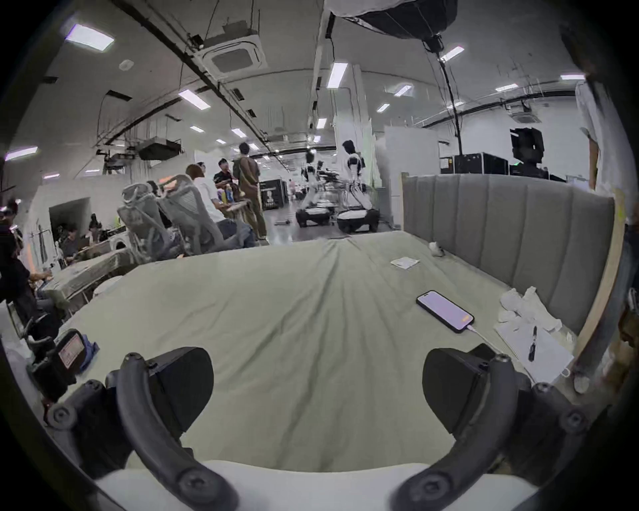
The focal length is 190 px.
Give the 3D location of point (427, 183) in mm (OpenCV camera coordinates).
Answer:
(537, -360, 807)

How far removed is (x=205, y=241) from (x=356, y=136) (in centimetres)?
538.8

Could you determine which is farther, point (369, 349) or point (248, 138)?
point (248, 138)

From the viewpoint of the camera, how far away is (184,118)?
14.528 ft

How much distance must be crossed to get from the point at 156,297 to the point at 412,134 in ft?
12.026

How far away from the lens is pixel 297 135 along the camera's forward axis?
6.640 metres

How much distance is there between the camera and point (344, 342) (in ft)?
1.216

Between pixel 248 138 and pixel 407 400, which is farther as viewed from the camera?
pixel 248 138

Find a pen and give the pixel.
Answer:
(533, 345)

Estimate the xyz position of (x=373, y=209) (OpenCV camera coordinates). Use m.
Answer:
(0.889, -0.776, 3.008)

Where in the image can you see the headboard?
(501, 225)

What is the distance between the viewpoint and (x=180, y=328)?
41.5 centimetres

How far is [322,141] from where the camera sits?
21.489ft

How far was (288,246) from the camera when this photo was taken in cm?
104.5

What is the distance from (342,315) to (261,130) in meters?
8.230

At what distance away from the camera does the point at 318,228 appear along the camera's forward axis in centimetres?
364.3

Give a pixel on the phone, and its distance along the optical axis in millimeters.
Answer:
[443,310], 398 millimeters

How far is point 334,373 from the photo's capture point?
0.981 feet

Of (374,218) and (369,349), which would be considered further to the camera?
(374,218)

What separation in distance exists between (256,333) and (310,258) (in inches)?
18.88
